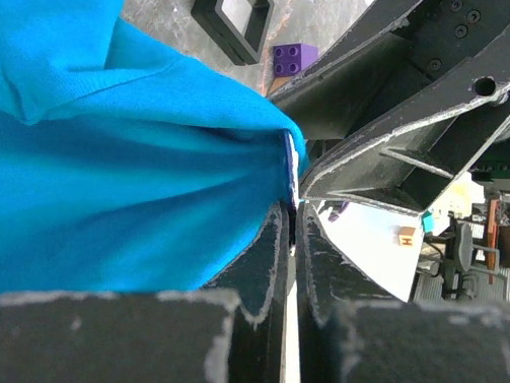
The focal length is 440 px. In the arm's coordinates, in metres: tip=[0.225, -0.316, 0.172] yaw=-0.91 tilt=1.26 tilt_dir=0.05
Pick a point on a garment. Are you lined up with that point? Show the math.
Garment: at (75, 167)
Going straight down, the gripper lands at: (145, 200)
Error right in the picture ≈ -0.013 m
Error up in the picture ≈ 0.014 m
Picture right, in the arm's axes = (cos(yaw), sin(yaw)) = (cos(-0.91), sin(-0.91)) = (0.614, -0.790)
Picture up, in the arm's axes = (-sin(yaw), cos(yaw)) = (0.790, 0.614)
Move = error right * picture right + error up * picture up = -0.013 * (0.614, -0.790) + 0.014 * (0.790, 0.614) = (0.003, 0.019) m
Goal = tip + move = (0.225, -0.316) + (0.003, 0.019) = (0.228, -0.297) m
Distance to move = sqrt(0.003^2 + 0.019^2) = 0.019 m
Lined up (within 0.02 m)? 0.019 < 0.02, so yes
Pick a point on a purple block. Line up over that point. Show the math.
Purple block: at (296, 56)
Going straight down, the gripper lands at: (145, 200)
Error right in the picture ≈ 0.243 m
Error up in the picture ≈ 0.119 m
Picture right, in the arm's axes = (cos(yaw), sin(yaw)) = (cos(-0.91), sin(-0.91)) = (0.614, -0.790)
Picture up, in the arm's axes = (-sin(yaw), cos(yaw)) = (0.790, 0.614)
Move = error right * picture right + error up * picture up = 0.243 * (0.614, -0.790) + 0.119 * (0.790, 0.614) = (0.243, -0.119) m
Goal = tip + move = (0.225, -0.316) + (0.243, -0.119) = (0.468, -0.435) m
Distance to move = sqrt(0.243^2 + (-0.119)^2) = 0.271 m
Already lined up (within 0.02 m)? 0.271 >= 0.02, so no
